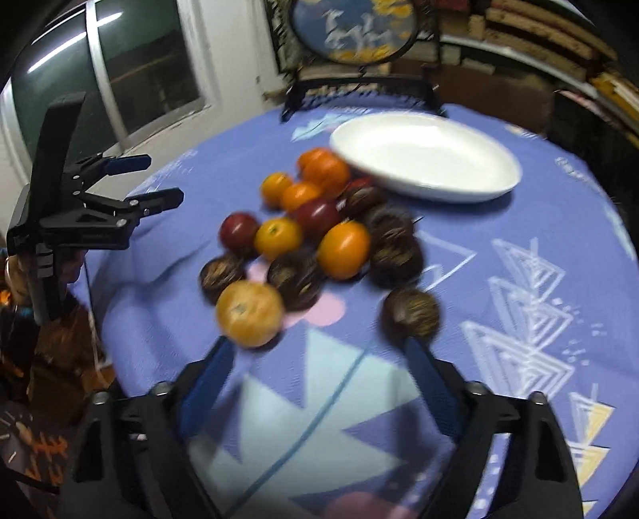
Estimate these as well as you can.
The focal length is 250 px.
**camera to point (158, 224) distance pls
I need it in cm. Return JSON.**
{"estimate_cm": 26.9}

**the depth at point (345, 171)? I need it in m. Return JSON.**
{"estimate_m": 0.231}

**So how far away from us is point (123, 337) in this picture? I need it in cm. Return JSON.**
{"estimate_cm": 15.5}

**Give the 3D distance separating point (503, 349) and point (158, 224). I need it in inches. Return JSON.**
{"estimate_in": 15.1}

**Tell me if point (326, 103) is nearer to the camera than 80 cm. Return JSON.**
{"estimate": true}

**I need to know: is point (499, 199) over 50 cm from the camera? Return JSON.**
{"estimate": false}

